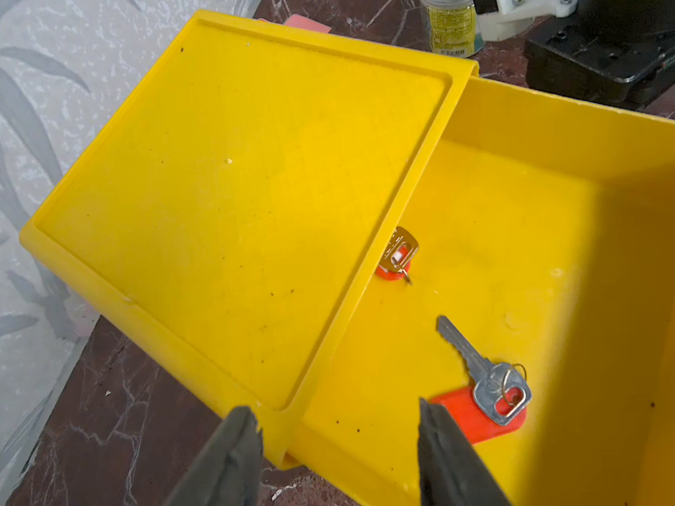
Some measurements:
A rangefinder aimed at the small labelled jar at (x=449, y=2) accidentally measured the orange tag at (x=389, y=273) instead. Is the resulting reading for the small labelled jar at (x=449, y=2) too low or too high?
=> Too low
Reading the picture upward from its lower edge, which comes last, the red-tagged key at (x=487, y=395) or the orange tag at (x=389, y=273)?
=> The orange tag
